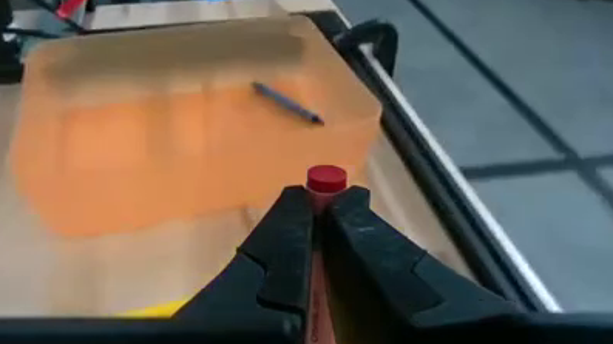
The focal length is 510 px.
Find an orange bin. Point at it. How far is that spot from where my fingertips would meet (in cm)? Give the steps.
Where the fingertips would meet: pixel (326, 215), depth: about 10.9 cm
Orange bin: pixel (152, 141), depth: about 44.6 cm
Ahead = object depth - fingertip depth = 44.6 - 10.9 = 33.7 cm
Right of the fingertips: about -12.2 cm
Down from the fingertips: about -0.9 cm
Total distance = sqrt(ahead^2 + right^2 + down^2) = sqrt(33.7^2 + (-12.2)^2 + (-0.9)^2) = 35.9 cm
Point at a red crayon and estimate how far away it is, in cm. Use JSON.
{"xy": [328, 178], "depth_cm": 10.4}
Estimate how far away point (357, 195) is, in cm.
10.1
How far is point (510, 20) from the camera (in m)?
2.756
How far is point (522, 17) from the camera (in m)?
2.795
